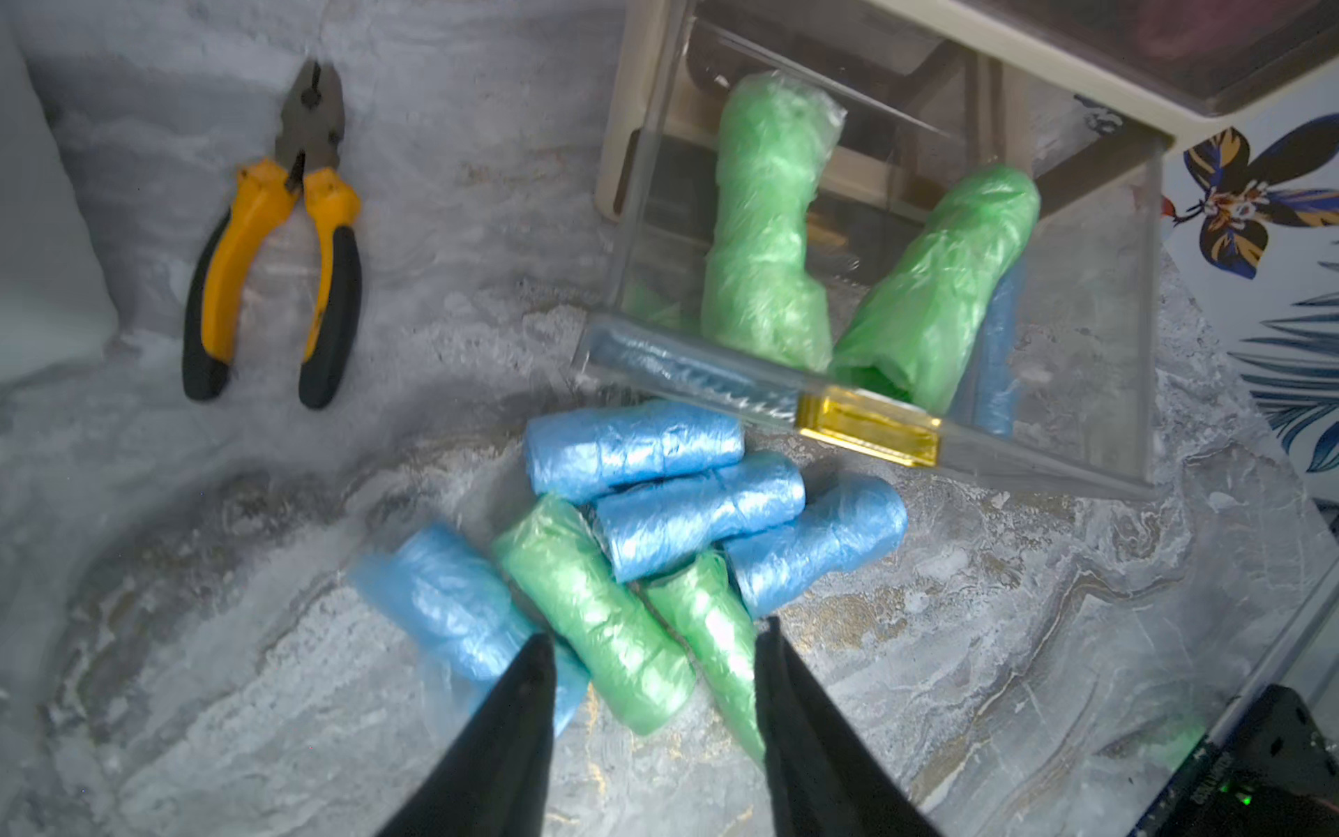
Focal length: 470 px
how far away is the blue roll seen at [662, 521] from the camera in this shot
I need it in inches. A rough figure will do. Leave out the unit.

8

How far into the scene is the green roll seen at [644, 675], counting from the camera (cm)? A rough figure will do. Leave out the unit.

20

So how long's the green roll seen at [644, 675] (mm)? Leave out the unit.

103

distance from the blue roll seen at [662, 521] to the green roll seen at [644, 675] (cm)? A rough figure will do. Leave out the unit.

6

